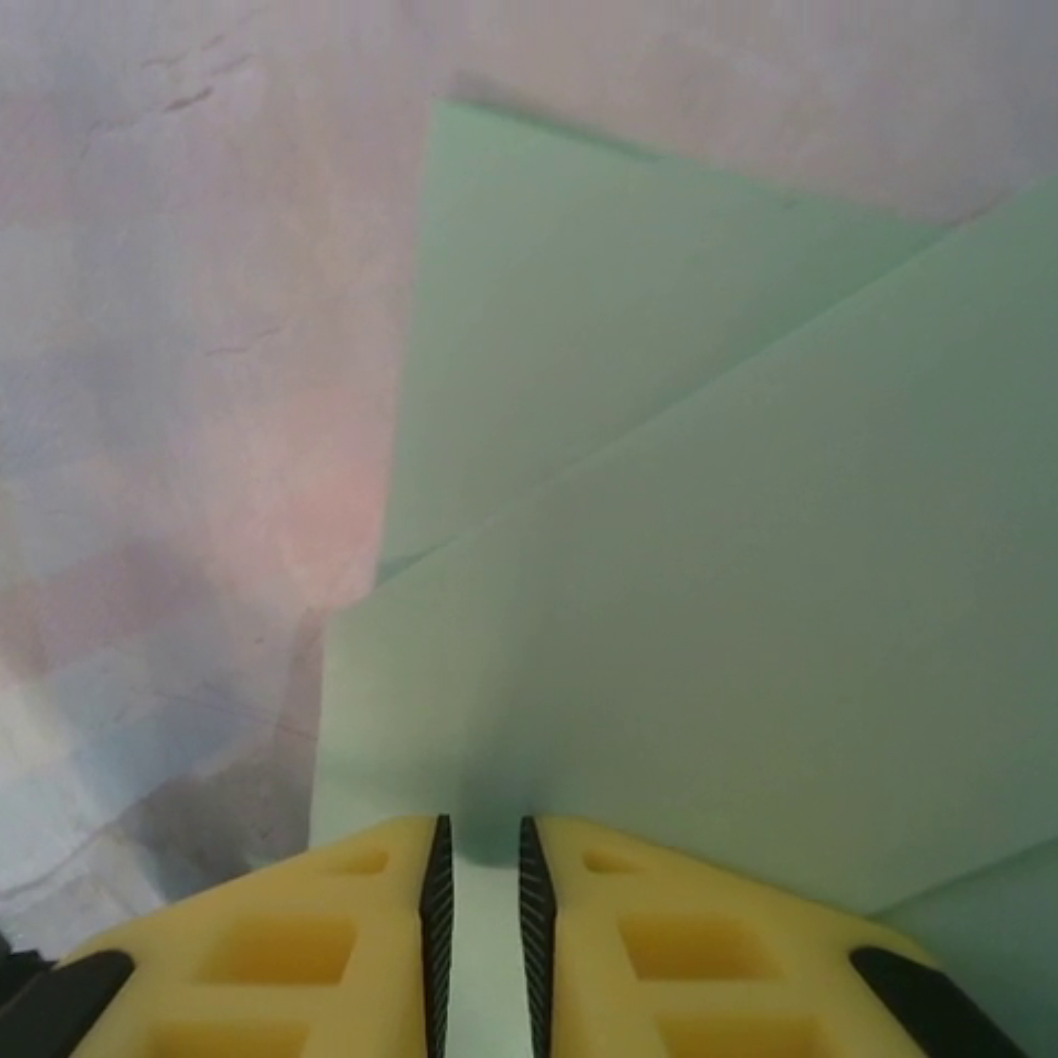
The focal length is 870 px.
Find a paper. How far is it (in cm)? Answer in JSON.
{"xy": [651, 270], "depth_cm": 6.4}
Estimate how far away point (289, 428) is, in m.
0.100
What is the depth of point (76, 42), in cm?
10.5
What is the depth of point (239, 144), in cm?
9.0
